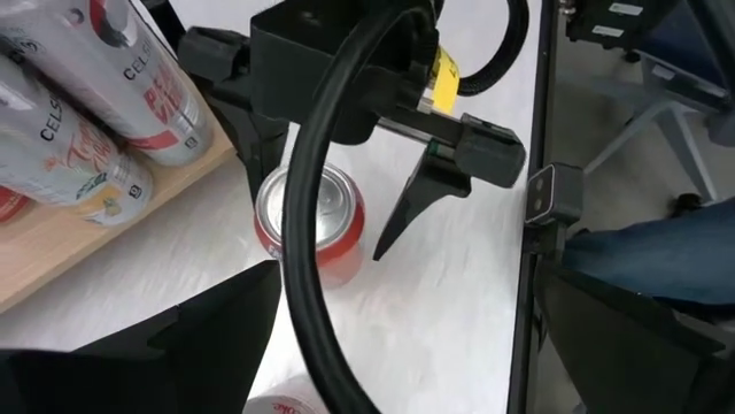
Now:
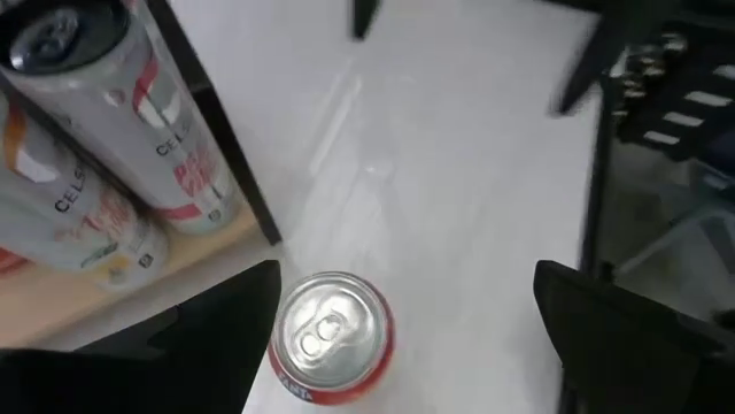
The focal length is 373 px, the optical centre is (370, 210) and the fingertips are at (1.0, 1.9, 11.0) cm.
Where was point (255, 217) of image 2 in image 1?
[230, 141]
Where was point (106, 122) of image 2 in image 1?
[68, 46]
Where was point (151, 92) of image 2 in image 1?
[107, 10]
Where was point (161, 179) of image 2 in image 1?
[133, 107]
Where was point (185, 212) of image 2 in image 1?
[162, 140]
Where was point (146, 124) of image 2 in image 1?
[108, 46]
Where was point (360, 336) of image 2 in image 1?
[333, 206]
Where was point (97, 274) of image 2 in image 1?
[93, 205]
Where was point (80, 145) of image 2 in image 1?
[48, 75]
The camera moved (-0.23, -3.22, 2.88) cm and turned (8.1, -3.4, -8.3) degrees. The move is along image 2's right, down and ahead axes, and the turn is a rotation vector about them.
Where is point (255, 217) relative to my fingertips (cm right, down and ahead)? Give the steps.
Same point in image 1: (230, 141)
Lens distortion: small
With the camera's turn undone = (230, 141) rotated by (-8.1, 3.4, 8.3) degrees = (264, 178)
Disparity in y = 178 − 217 = -39 px
Pixels from centre = 178 − 210 = -32 px
Depth = (focal length × move down − pixels from centre × move ahead) / disparity = (373 × (-3.22) − (-32) × 2.88) / (-39) = (-1201.06 − (-92.16)) / (-39) = -1108.9 / (-39) = 28.4 cm
Right of the camera = (x − centre x) × depth / focal length = (255 − 370) × 28.4 / 373 = -8.8 cm
Down from the camera = (y − centre y) × depth / focal length = (217 − 210) × 28.4 / 373 = 0.5 cm
From the fingertips = (right, down, depth) − fingertips = (-8.8, 0.5, 28.4) − (1.0, 1.9, 11.0) = (-9.8, -1.4, 17.4) cm
Between the fingers? no
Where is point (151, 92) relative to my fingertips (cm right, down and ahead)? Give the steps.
Same point in image 1: (107, 10)
Lens distortion: small
With the camera's turn undone = (107, 10) rotated by (-8.1, 3.4, 8.3) degrees = (179, 49)
Disparity in y = 49 − 92 = -43 px
Pixels from centre = 49 − 210 = -161 px
Depth = (focal length × move down − pixels from centre × move ahead) / disparity = (373 × (-3.22) − (-161) × 2.88) / (-43) = (-1201.06 − (-463.68)) / (-43) = -737.38 / (-43) = 17.1 cm
Right of the camera ≈ -10.2 cm
Down from the camera ≈ -5.5 cm
From the fingertips = (right, down, depth) − fingertips = (-10.2, -5.5, 17.1) − (1.0, 1.9, 11.0) = (-11.2, -7.4, 6.1) cm
Between the fingers? no
